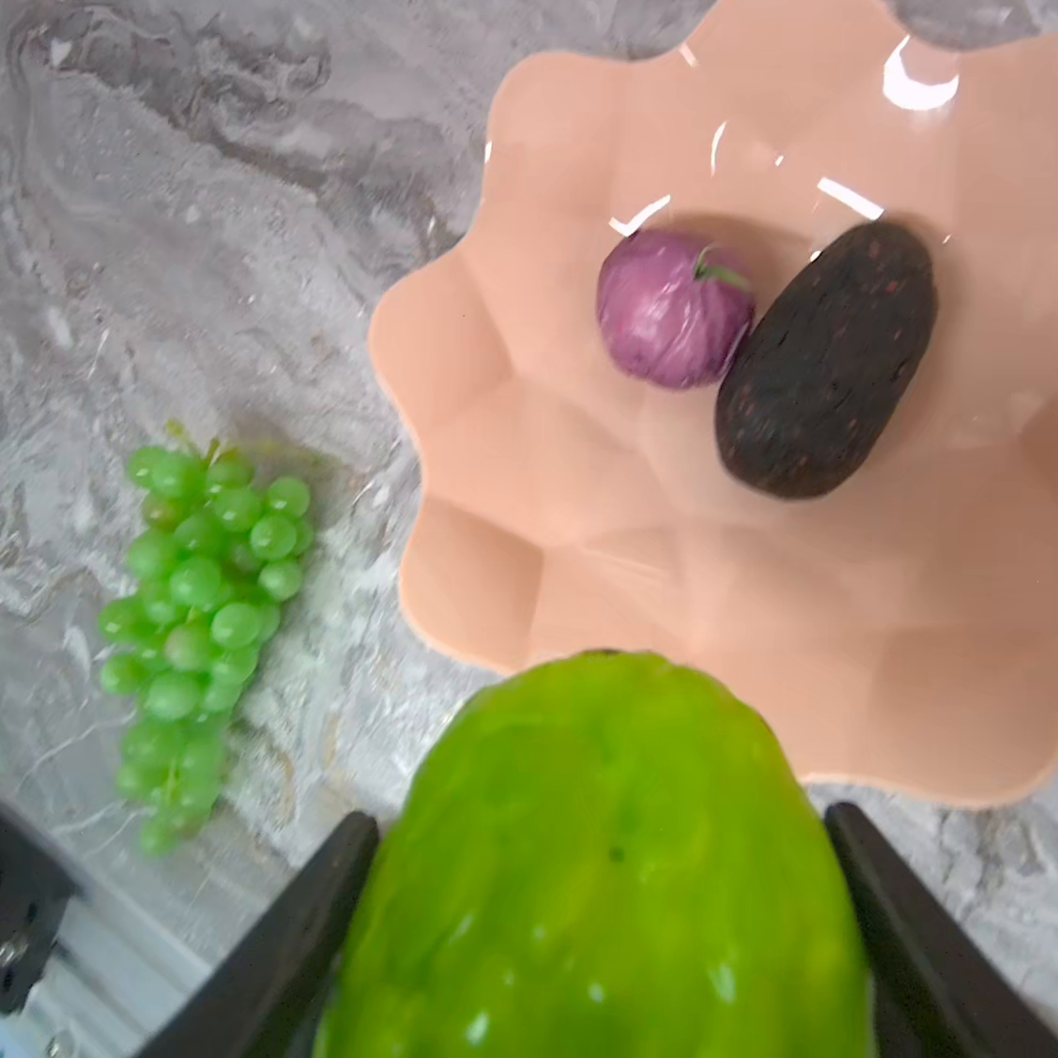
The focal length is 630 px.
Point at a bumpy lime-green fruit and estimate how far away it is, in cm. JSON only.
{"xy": [609, 903], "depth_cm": 6.3}
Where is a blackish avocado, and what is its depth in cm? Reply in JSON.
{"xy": [816, 383], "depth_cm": 18.9}
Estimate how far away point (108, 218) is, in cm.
37.8
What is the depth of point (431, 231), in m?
0.306
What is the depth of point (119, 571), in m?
0.345
